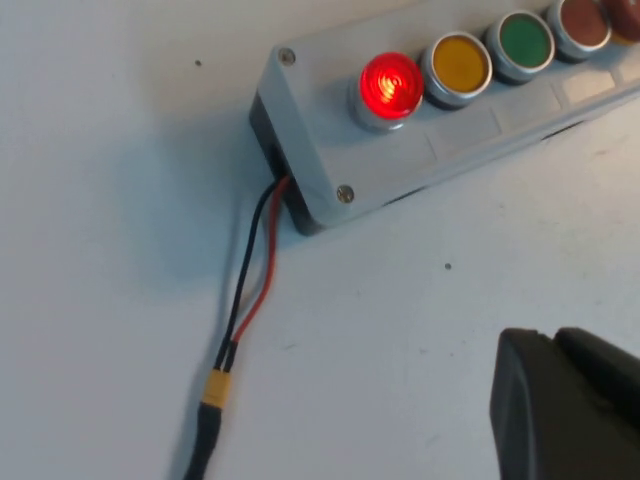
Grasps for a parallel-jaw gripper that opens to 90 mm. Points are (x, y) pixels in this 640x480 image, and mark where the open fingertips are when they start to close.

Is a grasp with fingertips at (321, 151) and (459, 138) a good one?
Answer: No

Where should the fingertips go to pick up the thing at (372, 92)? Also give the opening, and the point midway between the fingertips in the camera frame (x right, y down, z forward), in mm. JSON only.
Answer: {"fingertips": [[337, 58], [425, 139]], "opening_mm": 48, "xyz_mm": [28, -60, 245]}

